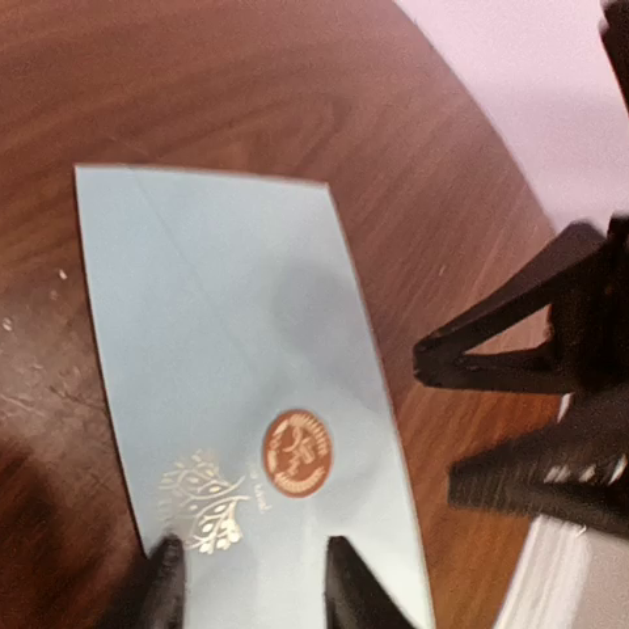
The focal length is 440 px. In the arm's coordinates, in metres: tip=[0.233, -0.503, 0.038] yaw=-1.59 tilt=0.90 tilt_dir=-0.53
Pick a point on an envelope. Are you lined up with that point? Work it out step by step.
Envelope: at (256, 433)
Spot straight below the gripper: (194, 537)
Offset right in the image ≈ 0.021 m
Offset up in the image ≈ 0.033 m
Image right, in the arm's axes = (cos(yaw), sin(yaw)) = (cos(-1.59), sin(-1.59)) = (-0.019, -1.000)
Image up, in the arm's axes = (-sin(yaw), cos(yaw)) = (1.000, -0.019)
Move = offset right * image right + offset up * image up = 0.021 * (-0.019, -1.000) + 0.033 * (1.000, -0.019) = (0.033, -0.022) m
New position = tip + move = (0.233, -0.503) + (0.033, -0.022) = (0.266, -0.525) m
Length of the move = sqrt(0.033^2 + (-0.022)^2) = 0.040 m
Lined up (within 0.02 m)? 0.040 >= 0.02, so no
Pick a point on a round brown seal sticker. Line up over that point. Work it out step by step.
Round brown seal sticker: at (296, 444)
Spot straight below the gripper: (194, 537)
Offset right in the image ≈ 0.037 m
Offset up in the image ≈ 0.030 m
Image right, in the arm's axes = (cos(yaw), sin(yaw)) = (cos(-1.59), sin(-1.59)) = (-0.019, -1.000)
Image up, in the arm's axes = (-sin(yaw), cos(yaw)) = (1.000, -0.019)
Move = offset right * image right + offset up * image up = 0.037 * (-0.019, -1.000) + 0.030 * (1.000, -0.019) = (0.029, -0.038) m
New position = tip + move = (0.233, -0.503) + (0.029, -0.038) = (0.262, -0.541) m
Length of the move = sqrt(0.029^2 + (-0.038)^2) = 0.048 m
Already lined up (within 0.02 m)? 0.048 >= 0.02, so no
